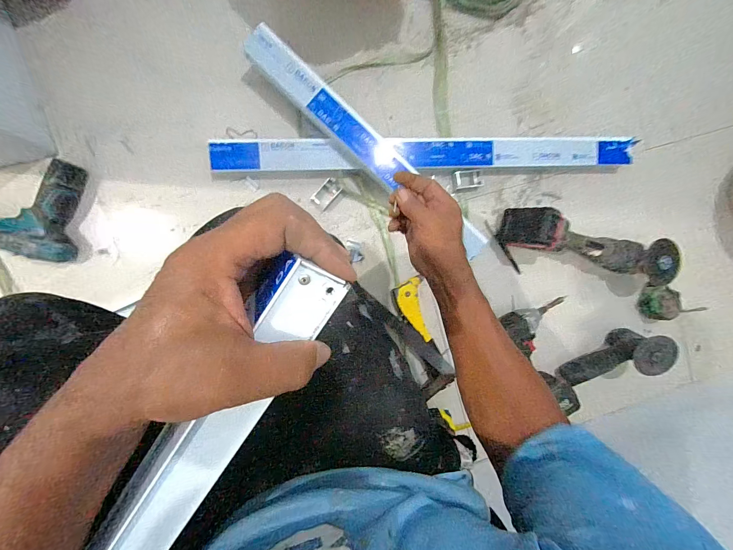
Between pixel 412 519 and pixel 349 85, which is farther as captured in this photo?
pixel 349 85

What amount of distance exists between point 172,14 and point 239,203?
372mm

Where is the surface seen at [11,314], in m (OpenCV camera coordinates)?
(-0.283, 0.032, 0.249)

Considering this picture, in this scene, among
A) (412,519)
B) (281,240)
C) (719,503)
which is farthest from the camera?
(719,503)

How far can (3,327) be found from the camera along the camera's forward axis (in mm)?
241

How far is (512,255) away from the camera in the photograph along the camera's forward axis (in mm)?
707

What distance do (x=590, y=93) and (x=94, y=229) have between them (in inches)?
42.63

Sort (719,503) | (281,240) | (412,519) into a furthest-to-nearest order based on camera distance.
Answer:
1. (719,503)
2. (412,519)
3. (281,240)

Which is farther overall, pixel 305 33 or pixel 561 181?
pixel 561 181

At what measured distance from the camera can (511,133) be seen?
0.705m

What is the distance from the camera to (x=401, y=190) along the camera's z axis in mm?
414

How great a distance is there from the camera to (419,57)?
0.658 m

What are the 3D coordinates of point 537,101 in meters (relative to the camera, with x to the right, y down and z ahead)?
(0.388, -0.394, 0.707)

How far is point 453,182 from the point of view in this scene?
67.4cm

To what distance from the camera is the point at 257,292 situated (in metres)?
0.168

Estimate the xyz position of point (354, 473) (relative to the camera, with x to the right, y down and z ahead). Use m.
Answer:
(-0.011, 0.186, 0.293)

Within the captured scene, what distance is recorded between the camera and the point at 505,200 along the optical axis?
71.1cm

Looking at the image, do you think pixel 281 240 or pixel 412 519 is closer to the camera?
pixel 281 240

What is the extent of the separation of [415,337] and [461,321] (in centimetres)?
30.4

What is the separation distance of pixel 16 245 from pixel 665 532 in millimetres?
936

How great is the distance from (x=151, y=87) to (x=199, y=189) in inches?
8.08

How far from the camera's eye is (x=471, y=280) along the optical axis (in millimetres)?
395

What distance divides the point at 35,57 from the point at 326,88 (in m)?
0.516
